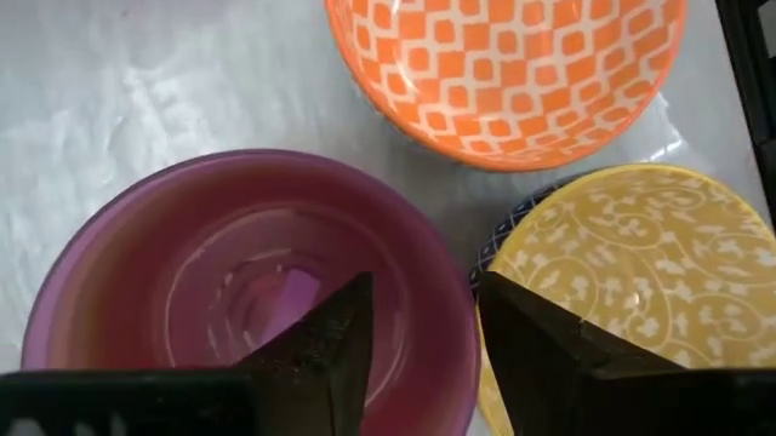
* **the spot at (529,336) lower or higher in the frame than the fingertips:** lower
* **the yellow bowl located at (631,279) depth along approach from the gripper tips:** 7 centimeters
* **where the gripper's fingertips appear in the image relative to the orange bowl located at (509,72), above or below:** below
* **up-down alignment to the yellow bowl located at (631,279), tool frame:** down by 3 centimeters
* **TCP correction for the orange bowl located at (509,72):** right by 4 centimeters and up by 6 centimeters
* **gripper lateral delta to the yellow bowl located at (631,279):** right by 10 centimeters
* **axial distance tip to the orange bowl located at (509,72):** 9 centimeters
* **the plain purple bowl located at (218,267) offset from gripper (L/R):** left by 6 centimeters
